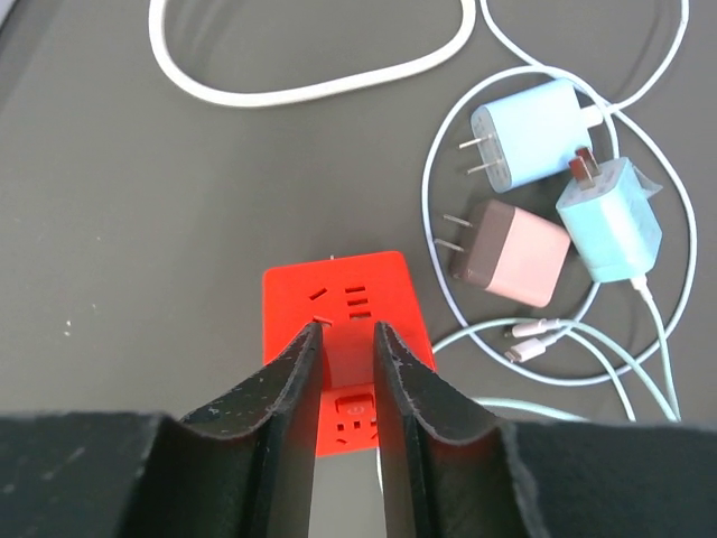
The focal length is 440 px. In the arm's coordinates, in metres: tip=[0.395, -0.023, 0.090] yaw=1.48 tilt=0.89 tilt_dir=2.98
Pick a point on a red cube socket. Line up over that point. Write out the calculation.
Red cube socket: at (347, 294)
Going straight down, the gripper lands at: (346, 330)
Offset right in the image ≈ 0.001 m
Offset up in the image ≈ 0.012 m
Image right, in the arm's axes = (cos(yaw), sin(yaw)) = (cos(1.48), sin(1.48)) = (0.091, 0.996)
Image up, in the arm's axes = (-sin(yaw), cos(yaw)) = (-0.996, 0.091)
Move = offset right × image right + offset up × image up = 0.001 × (0.091, 0.996) + 0.012 × (-0.996, 0.091) = (-0.012, 0.002) m
New position = tip + move = (0.395, -0.023) + (-0.012, 0.002) = (0.383, -0.021) m
Distance to move = √((-0.012)² + 0.002²) = 0.012 m
Lined up to begin with (within 0.02 m)? 0.012 < 0.02, so yes
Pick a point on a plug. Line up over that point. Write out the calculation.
Plug: at (608, 218)
Going straight down, the gripper lands at: (346, 330)
Offset right in the image ≈ 0.114 m
Offset up in the image ≈ 0.045 m
Image right, in the arm's axes = (cos(yaw), sin(yaw)) = (cos(1.48), sin(1.48)) = (0.091, 0.996)
Image up, in the arm's axes = (-sin(yaw), cos(yaw)) = (-0.996, 0.091)
Move = offset right × image right + offset up × image up = 0.114 × (0.091, 0.996) + 0.045 × (-0.996, 0.091) = (-0.034, 0.118) m
New position = tip + move = (0.395, -0.023) + (-0.034, 0.118) = (0.361, 0.095) m
Distance to move = √((-0.034)² + 0.118²) = 0.123 m
Lined up to begin with (within 0.02 m)? 0.123 ≥ 0.02, so no
